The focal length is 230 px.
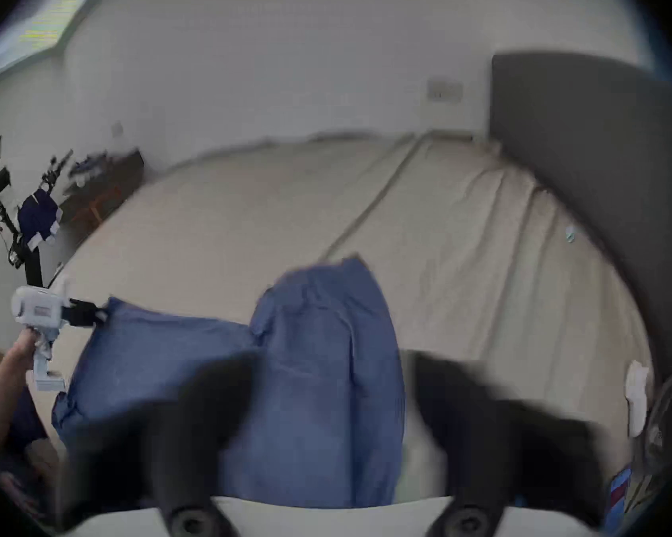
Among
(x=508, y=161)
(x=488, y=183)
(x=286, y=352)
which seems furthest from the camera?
(x=508, y=161)

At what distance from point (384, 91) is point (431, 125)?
29.1cm

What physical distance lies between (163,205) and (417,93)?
120.8 centimetres

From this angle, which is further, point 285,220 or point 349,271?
point 285,220

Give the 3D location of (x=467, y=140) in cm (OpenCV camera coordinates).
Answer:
(62.8, -59.8, 83.7)

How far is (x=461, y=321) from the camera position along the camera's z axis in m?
0.265

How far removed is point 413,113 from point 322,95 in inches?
17.80

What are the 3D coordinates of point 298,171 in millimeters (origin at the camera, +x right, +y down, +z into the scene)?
(-118, -304, 663)

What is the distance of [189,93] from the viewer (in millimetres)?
846

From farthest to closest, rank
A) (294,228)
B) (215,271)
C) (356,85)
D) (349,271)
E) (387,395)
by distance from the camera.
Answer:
(356,85) > (294,228) > (215,271) > (349,271) > (387,395)

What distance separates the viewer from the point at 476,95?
741 millimetres

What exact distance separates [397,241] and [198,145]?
1399 millimetres

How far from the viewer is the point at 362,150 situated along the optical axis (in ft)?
2.479

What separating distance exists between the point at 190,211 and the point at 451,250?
0.691 metres

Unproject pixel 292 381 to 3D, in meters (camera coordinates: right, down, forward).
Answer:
(-0.047, 0.125, 0.227)

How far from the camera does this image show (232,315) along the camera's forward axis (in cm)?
31.4

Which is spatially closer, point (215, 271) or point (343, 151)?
point (215, 271)

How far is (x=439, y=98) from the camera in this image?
2.635 ft

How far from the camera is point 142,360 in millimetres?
257

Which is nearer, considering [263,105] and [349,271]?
[349,271]

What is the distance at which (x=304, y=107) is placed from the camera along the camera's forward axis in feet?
3.056

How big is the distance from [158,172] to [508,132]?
2.153 meters

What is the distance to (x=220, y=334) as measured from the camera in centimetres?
28.8
